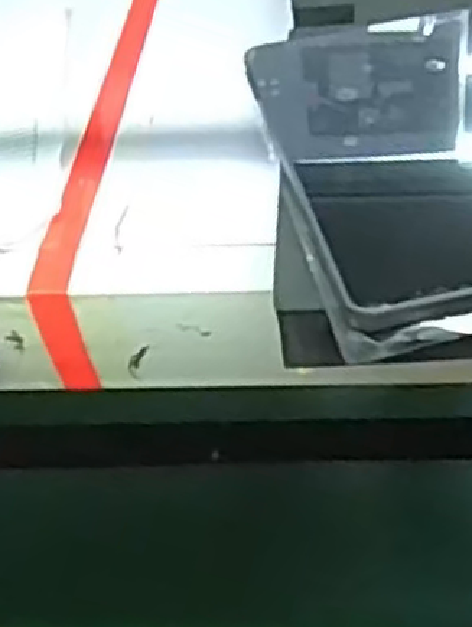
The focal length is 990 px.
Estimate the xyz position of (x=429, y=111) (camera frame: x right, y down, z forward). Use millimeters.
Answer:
(69, -72, 349)

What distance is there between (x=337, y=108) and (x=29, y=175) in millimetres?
138

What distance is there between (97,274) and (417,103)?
0.431 feet

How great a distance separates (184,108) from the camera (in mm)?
455

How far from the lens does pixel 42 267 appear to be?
366mm

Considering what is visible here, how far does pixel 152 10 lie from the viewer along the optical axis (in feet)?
1.773

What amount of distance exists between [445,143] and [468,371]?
8.4 centimetres

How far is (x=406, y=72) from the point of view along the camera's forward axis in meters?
0.368

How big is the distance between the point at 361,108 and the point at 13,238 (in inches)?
5.51

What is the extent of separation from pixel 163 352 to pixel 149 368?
0.036ft

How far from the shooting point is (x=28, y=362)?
0.379 m

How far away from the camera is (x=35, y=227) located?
38.6 centimetres

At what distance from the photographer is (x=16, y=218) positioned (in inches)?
15.50

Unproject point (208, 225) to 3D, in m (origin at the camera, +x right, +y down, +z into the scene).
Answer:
(-0.010, -0.034, 0.384)

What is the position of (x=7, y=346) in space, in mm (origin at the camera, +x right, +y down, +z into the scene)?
(-84, 12, 373)

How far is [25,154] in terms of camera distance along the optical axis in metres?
0.430

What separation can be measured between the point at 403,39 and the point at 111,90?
14.9cm

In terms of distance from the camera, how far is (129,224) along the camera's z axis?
0.382 metres
